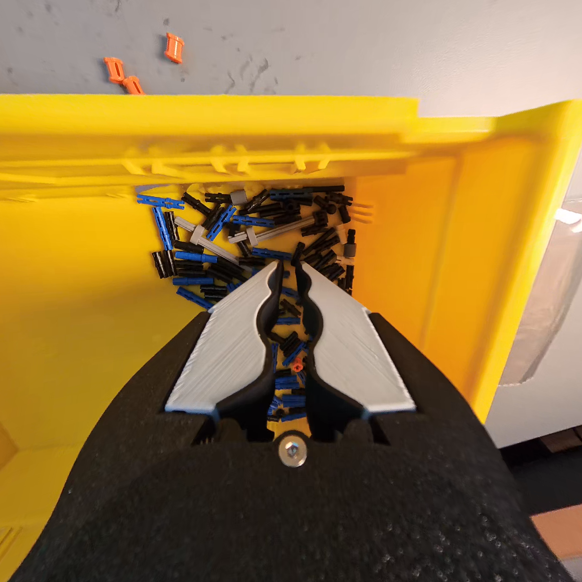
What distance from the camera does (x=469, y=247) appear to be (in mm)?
75

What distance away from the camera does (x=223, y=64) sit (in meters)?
0.118

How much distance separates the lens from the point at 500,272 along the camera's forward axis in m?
0.067

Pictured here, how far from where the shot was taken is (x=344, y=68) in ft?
0.395

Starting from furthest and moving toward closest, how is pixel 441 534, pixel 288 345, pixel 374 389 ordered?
pixel 288 345 → pixel 374 389 → pixel 441 534

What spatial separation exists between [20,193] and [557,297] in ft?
1.093

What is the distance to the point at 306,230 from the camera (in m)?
0.149

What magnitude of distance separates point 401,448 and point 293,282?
0.120 meters

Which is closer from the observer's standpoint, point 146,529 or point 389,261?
point 146,529

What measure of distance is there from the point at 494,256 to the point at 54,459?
11.80 inches

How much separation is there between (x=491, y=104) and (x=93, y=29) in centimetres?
19.3

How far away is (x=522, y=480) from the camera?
289 mm

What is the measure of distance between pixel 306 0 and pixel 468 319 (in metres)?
0.147

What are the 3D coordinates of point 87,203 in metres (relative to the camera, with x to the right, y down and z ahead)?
(-0.111, -0.048, 0.137)

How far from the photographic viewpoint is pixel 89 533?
41 mm

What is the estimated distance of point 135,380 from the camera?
0.235ft

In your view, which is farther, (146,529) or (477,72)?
(477,72)

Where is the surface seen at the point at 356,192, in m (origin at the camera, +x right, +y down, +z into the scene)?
(0.036, -0.054, 0.138)

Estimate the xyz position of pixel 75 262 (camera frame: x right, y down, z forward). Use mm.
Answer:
(-127, -17, 149)

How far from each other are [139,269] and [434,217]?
0.158 metres

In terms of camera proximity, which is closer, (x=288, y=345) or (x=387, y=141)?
(x=387, y=141)

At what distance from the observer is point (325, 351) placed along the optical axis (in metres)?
0.080

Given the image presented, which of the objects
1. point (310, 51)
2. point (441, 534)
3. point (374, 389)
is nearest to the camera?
point (441, 534)
